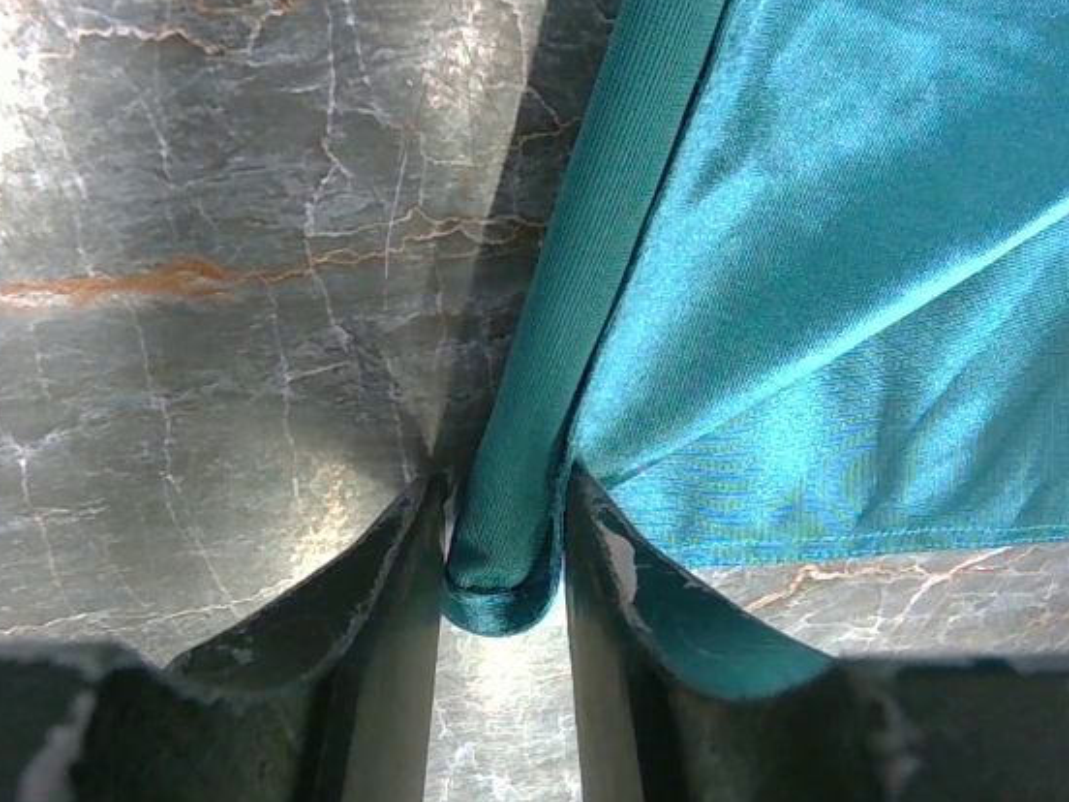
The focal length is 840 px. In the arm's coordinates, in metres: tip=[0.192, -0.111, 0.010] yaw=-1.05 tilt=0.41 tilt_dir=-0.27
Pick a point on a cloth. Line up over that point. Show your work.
Cloth: pixel (957, 334)
Spot straight below the gripper: (500, 494)
Gap right in the picture: about 0.096 m
Gap up in the picture: about 0.014 m
Picture right, in the arm's axes = (cos(yaw), sin(yaw)) = (cos(-1.05), sin(-1.05)) = (0.498, -0.867)
Picture up, in the arm's axes = (-sin(yaw), cos(yaw)) = (0.867, 0.498)
Move = gap right * picture right + gap up * picture up = 0.096 * (0.498, -0.867) + 0.014 * (0.867, 0.498) = (0.060, -0.076) m
Goal = tip + move = (0.192, -0.111) + (0.060, -0.076) = (0.252, -0.187) m
Length of the move = sqrt(0.060^2 + (-0.076)^2) = 0.097 m
Lined up to begin with (within 0.02 m)? 0.097 >= 0.02, so no
